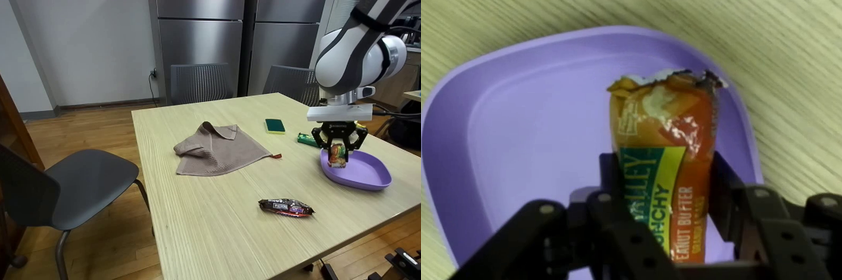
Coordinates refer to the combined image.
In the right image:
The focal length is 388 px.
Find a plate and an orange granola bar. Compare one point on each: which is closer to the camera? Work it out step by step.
Plate: pixel (532, 123), depth ≈ 23.1 cm
Orange granola bar: pixel (662, 112), depth ≈ 14.0 cm
Comparison: 14.0 < 23.1
Closer to the camera: orange granola bar
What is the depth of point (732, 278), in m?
0.090
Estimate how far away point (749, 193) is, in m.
0.124
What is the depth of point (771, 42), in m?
0.184
